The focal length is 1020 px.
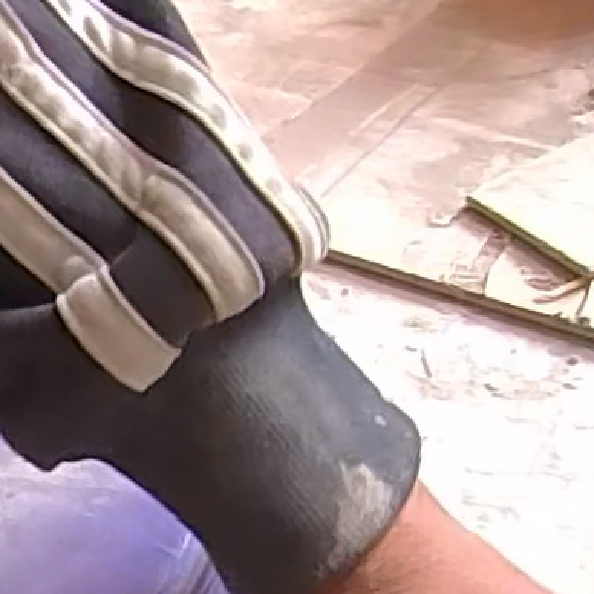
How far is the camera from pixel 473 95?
2.587 ft

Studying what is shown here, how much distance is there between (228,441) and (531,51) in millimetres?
722

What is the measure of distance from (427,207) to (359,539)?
0.511 m

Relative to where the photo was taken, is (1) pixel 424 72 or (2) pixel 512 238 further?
(1) pixel 424 72

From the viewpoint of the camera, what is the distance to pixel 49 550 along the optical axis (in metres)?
0.257

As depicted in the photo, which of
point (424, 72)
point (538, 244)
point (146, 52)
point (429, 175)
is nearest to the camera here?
point (146, 52)

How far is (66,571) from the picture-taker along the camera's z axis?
251mm

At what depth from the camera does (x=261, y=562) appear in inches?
7.33

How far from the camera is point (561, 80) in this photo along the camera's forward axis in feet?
2.624

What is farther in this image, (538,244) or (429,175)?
(429,175)

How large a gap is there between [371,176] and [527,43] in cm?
23.4

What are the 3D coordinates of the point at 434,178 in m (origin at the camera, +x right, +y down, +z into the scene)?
(0.092, -0.081, 0.697)

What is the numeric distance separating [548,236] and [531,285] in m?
0.045

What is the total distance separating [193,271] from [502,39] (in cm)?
74.3

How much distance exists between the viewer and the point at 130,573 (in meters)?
0.249

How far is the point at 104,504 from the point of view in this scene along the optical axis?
0.874 feet

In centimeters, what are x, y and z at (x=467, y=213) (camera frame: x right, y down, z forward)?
(10.8, -5.4, 66.3)

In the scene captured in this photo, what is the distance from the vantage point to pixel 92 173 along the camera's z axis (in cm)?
17.7

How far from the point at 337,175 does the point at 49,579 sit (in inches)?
19.94

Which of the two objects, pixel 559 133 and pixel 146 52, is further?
pixel 559 133

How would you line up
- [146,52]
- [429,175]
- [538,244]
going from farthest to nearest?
[429,175]
[538,244]
[146,52]

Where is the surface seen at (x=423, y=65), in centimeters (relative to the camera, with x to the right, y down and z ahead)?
(10.1, -18.7, 82.7)

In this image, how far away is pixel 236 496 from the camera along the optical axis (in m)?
0.182
